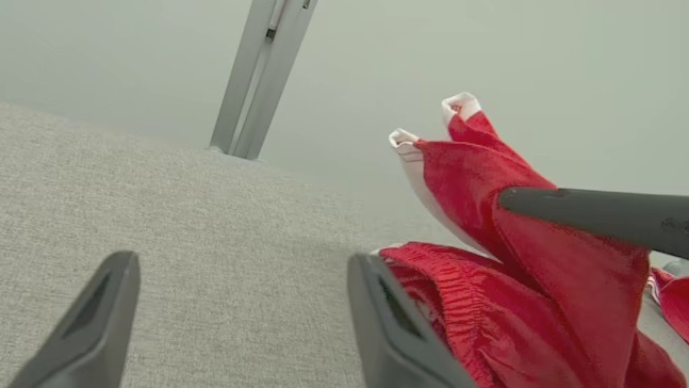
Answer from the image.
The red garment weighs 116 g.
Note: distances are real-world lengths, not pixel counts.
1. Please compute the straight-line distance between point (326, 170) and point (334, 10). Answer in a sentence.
The 3D distance between point (326, 170) and point (334, 10) comes to 23.9 cm.
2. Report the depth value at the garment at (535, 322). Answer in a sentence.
Judging by eye, the garment at (535, 322) is 28.2 cm from the camera.
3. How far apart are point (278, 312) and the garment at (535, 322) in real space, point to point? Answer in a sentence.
The vector from point (278, 312) to the garment at (535, 322) has a length of 13.0 cm.
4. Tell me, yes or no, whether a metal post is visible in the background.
Yes, there is one.
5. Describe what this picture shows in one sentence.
A gripper's dark fingers reach over a grey textured surface where a crumpled red garment with white trim lies beside another dark bar, with a pale wall and a metal post behind.
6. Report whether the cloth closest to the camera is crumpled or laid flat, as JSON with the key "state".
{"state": "crumpled"}
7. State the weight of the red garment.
The red garment weighs 116 g.
